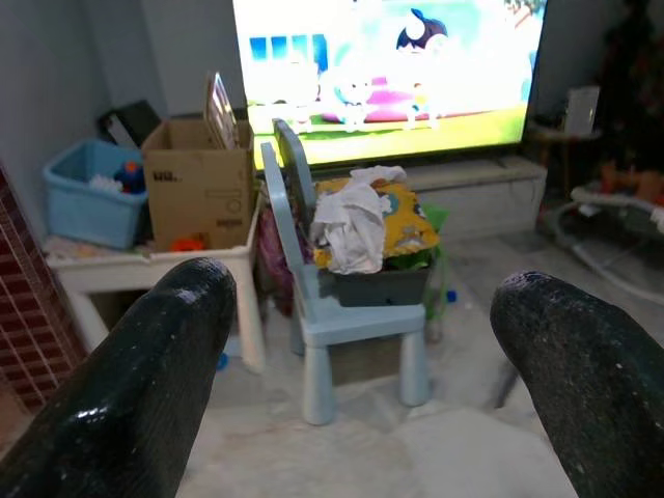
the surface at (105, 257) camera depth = 0.98 metres
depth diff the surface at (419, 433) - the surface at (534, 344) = 0.93 metres
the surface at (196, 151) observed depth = 1.00 metres
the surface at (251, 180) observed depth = 1.09 metres
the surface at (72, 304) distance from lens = 1.04 metres
